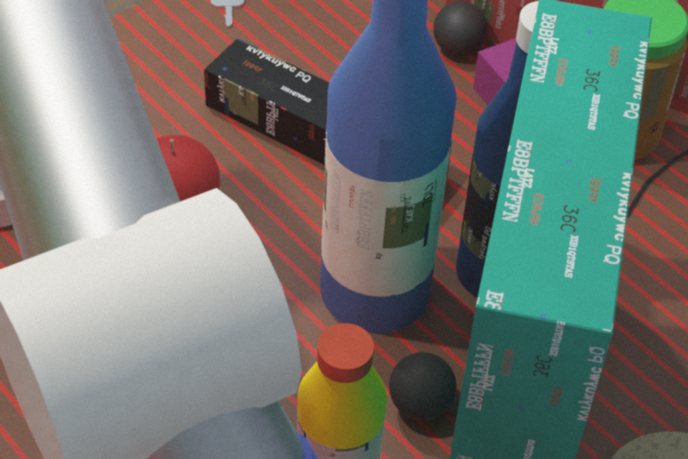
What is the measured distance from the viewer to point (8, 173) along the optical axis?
21.10 inches

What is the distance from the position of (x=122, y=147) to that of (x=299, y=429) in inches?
13.11

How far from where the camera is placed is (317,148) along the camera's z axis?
106.4cm

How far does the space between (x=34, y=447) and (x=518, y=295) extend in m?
0.388

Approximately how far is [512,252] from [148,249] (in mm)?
228

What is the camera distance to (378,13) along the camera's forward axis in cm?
80.1

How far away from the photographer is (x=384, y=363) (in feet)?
3.151

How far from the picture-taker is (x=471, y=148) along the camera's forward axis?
1.091 metres

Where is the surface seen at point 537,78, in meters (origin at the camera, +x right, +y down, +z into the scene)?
(0.099, -0.077, 0.745)

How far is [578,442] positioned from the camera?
71.0 cm

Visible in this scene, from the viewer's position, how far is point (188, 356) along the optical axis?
48.3 cm

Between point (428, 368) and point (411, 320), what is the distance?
0.076 metres

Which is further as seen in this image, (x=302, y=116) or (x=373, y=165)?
(x=302, y=116)

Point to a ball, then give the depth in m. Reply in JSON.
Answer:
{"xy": [460, 28], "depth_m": 1.124}

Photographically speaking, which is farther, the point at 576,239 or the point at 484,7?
the point at 484,7

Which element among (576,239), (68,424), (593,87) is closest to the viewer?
(68,424)

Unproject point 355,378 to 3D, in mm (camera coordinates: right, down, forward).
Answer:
(6, 79, 776)

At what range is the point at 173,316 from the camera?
0.482 metres
